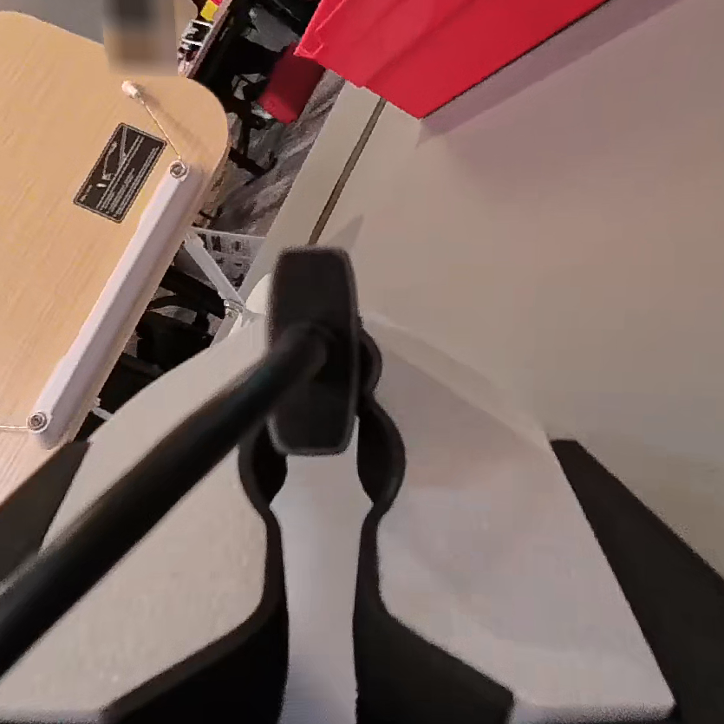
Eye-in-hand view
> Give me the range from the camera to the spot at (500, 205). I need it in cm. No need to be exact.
36
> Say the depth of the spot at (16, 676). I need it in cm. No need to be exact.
6
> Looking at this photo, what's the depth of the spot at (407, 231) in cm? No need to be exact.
45
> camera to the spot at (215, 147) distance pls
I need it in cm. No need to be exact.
50
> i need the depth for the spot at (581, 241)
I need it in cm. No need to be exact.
29
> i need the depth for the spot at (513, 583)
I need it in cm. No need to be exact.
7
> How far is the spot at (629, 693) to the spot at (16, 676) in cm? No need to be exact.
6
